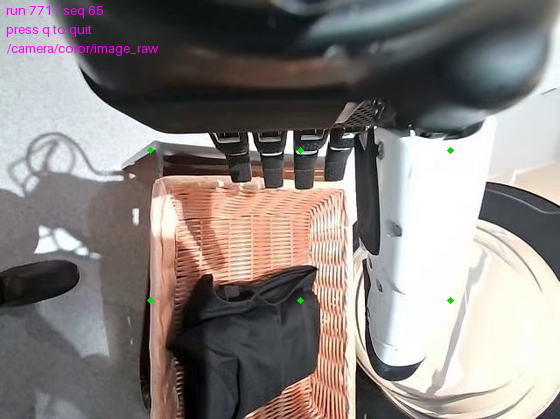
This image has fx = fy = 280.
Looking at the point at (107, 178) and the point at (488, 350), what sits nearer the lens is the point at (488, 350).
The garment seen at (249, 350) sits 0.30 m from the camera.
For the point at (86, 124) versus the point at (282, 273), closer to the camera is the point at (282, 273).
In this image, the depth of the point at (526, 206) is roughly 0.36 m.
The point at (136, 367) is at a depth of 0.57 m.
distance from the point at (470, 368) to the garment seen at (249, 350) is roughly 0.25 m
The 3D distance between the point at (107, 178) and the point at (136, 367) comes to 0.39 m.
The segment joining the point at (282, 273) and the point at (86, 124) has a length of 0.52 m.
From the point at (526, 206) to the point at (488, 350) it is 0.19 m.
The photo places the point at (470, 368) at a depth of 0.32 m.
